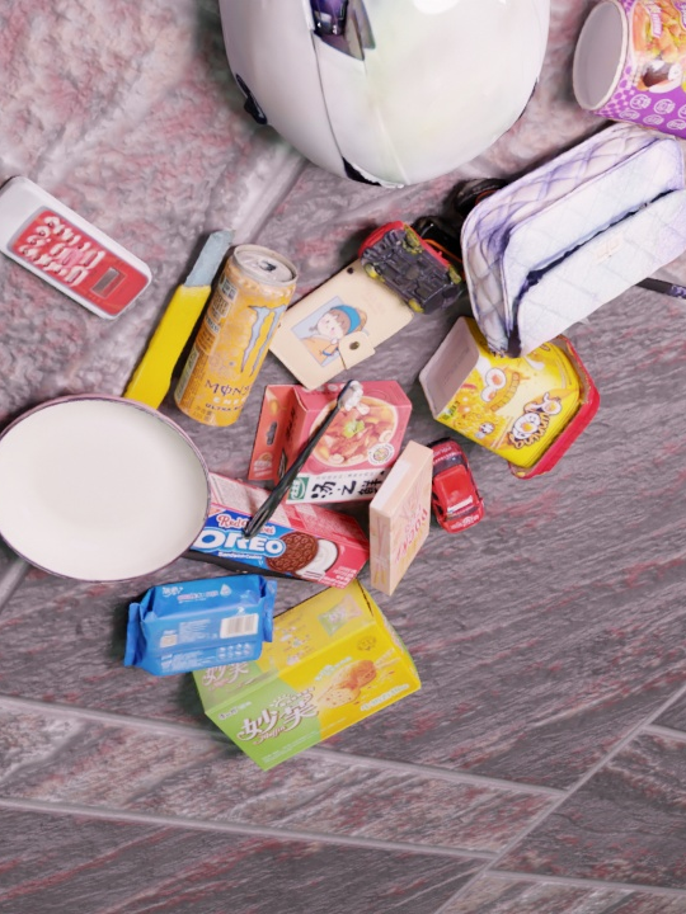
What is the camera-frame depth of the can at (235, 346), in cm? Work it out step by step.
Opposite edges: (272, 250), (194, 420)
True size across the view ~ 15.2 cm
Apparent size = sqrt((272 - 194)**2 + (420 - 250)**2) = 187 px
Focal length ~ 1170 px
Depth = focal length * true size / apparent size = 1170 * 15.2 / 187 = 95.1 cm
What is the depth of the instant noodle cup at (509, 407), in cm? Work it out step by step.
Opposite edges: (445, 337), (582, 432)
True size across the view ~ 15.0 cm
Apparent size = sqrt((582 - 445)**2 + (432 - 337)**2) = 167 px
Depth = focal length * true size / apparent size = 1170 * 15.0 / 167 = 105.1 cm
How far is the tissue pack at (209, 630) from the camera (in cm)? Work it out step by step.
Opposite edges: (126, 633), (273, 615)
True size across the view ~ 14.9 cm
Apparent size = sqrt((273 - 126)**2 + (633 - 615)**2) = 148 px
Depth = focal length * true size / apparent size = 1170 * 14.9 / 148 = 117.8 cm
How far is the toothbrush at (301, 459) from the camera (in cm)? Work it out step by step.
Opposite edges: (358, 382), (244, 539)
True size across the view ~ 17.1 cm
Apparent size = sqrt((358 - 244)**2 + (539 - 382)**2) = 194 px
Depth = focal length * true size / apparent size = 1170 * 17.1 / 194 = 103.1 cm
